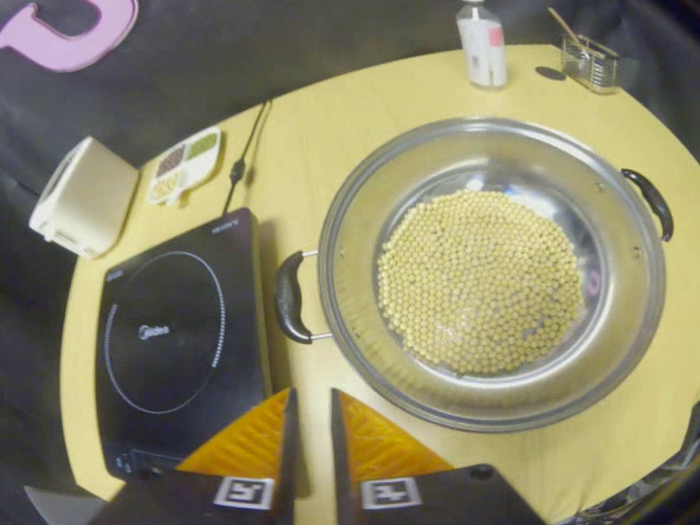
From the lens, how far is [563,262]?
9.36 inches

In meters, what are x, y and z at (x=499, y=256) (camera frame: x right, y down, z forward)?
(0.137, -0.007, 0.262)

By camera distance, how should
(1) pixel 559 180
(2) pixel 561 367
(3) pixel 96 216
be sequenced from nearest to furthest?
1. (2) pixel 561 367
2. (1) pixel 559 180
3. (3) pixel 96 216

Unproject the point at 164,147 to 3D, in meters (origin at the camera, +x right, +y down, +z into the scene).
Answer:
(-0.381, -0.280, 0.527)

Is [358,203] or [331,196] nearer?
[358,203]

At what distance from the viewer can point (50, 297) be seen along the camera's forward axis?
0.422 meters

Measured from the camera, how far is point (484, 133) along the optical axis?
0.246m

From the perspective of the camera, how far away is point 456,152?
10.59 inches

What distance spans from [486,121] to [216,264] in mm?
306

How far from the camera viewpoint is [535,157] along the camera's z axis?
9.41 inches

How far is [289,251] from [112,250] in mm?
386

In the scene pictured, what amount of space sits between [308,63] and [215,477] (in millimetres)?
604

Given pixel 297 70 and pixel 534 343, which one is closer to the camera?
pixel 534 343

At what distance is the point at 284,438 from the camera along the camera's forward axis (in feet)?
0.311

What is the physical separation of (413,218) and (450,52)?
1.495 feet

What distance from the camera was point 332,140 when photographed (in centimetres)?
40.2

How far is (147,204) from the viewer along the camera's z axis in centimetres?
47.5

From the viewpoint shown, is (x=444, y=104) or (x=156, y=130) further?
(x=156, y=130)

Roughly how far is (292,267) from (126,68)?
494 mm

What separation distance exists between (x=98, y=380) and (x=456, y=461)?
15.97 inches

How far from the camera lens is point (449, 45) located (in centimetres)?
43.3

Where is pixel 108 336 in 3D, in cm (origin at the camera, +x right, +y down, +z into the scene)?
(-29.5, 10.5, 28.8)

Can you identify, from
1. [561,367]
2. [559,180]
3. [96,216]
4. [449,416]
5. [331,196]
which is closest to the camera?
[449,416]
